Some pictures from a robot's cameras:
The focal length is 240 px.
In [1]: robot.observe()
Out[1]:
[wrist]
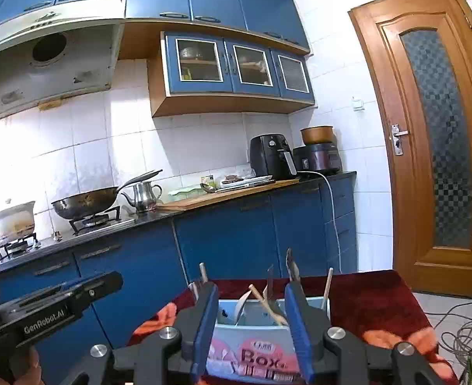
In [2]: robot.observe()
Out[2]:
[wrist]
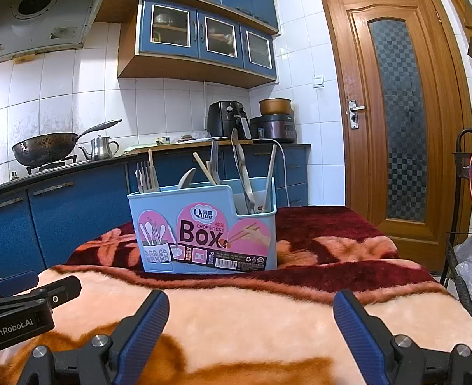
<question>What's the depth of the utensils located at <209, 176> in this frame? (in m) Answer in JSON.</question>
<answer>{"result_m": 0.299}</answer>
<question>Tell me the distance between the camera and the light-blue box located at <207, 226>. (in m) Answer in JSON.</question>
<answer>{"result_m": 0.277}</answer>
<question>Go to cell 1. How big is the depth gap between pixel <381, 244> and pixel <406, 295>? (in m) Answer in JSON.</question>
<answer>{"result_m": 1.036}</answer>
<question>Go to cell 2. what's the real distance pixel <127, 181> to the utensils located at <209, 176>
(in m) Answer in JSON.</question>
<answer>{"result_m": 0.628}</answer>
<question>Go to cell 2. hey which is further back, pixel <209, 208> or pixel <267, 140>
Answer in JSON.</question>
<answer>{"result": "pixel <267, 140>"}</answer>
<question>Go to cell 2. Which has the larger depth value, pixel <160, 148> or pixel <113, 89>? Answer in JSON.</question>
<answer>{"result": "pixel <113, 89>"}</answer>
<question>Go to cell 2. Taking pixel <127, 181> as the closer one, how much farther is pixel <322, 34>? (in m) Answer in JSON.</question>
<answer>{"result_m": 0.550}</answer>
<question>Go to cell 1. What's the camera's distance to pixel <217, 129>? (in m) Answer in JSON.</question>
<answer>{"result_m": 1.538}</answer>
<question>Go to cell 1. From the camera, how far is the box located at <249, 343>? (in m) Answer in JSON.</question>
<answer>{"result_m": 0.252}</answer>
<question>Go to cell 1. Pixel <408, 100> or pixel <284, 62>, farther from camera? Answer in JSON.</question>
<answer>{"result": "pixel <284, 62>"}</answer>
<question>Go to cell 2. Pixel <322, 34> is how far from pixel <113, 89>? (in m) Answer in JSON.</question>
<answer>{"result_m": 1.416}</answer>
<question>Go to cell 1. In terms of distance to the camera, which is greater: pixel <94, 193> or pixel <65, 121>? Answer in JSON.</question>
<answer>{"result": "pixel <65, 121>"}</answer>
